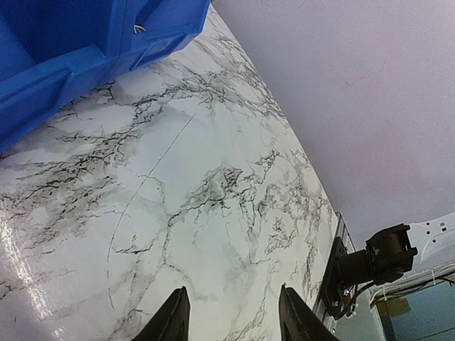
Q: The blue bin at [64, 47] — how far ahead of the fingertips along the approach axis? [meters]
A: 0.074 meters
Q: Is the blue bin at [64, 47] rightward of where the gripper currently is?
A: No
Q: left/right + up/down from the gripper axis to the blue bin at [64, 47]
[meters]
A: 0.109 meters left, 0.114 meters up
